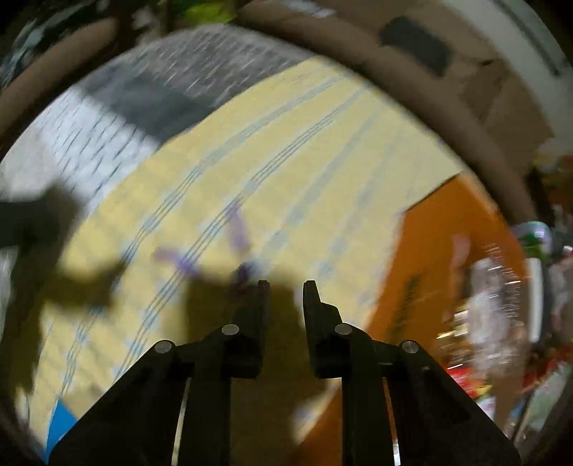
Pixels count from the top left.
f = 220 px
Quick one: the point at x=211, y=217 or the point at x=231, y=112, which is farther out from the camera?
the point at x=231, y=112
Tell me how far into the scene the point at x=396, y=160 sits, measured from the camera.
10.7 inches
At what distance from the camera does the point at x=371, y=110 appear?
12.2 inches
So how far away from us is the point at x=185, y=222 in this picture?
6.5 inches
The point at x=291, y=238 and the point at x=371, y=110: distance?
11.0 inches
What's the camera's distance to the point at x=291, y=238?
7.3 inches
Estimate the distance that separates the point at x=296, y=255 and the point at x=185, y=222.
3.7 inches
